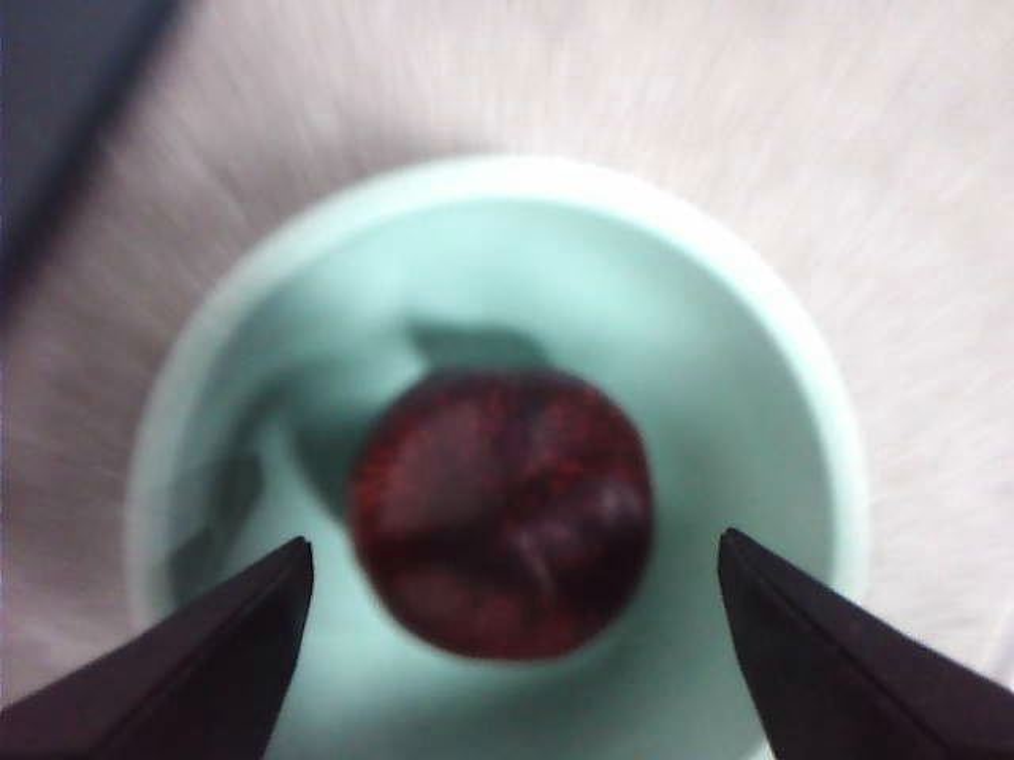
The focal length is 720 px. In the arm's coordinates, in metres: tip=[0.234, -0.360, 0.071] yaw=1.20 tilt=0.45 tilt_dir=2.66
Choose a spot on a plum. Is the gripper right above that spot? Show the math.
Plum: pixel (501, 515)
Spot straight below the gripper: (524, 553)
Gap right in the picture ≈ -0.004 m
Gap up in the picture ≈ 0.007 m
Picture right, in the arm's axes = (cos(yaw), sin(yaw)) = (cos(1.20), sin(1.20)) = (0.362, 0.932)
Picture up, in the arm's axes = (-sin(yaw), cos(yaw)) = (-0.932, 0.362)
Move = gap right · picture right + gap up · picture up = -0.004 · (0.362, 0.932) + 0.007 · (-0.932, 0.362) = (-0.008, -0.001) m
Goal = tip + move = (0.234, -0.360) + (-0.008, -0.001) = (0.226, -0.361) m
Distance to move = √((-0.008)² + (-0.001)²) = 0.008 m
Lined up (within 0.02 m)? 0.008 < 0.02, so yes
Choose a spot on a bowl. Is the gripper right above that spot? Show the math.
Bowl: pixel (794, 396)
Spot straight below the gripper: (524, 553)
Gap right in the picture ≈ 0.050 m
Gap up in the picture ≈ 0.027 m
Picture right, in the arm's axes = (cos(yaw), sin(yaw)) = (cos(1.20), sin(1.20)) = (0.362, 0.932)
Picture up, in the arm's axes = (-sin(yaw), cos(yaw)) = (-0.932, 0.362)
Move = gap right · picture right + gap up · picture up = 0.050 · (0.362, 0.932) + 0.027 · (-0.932, 0.362) = (-0.007, 0.056) m
Goal = tip + move = (0.234, -0.360) + (-0.007, 0.056) = (0.227, -0.304) m
Distance to move = √((-0.007)² + 0.056²) = 0.056 m
Lined up (within 0.02 m)? 0.056 ≥ 0.02, so no
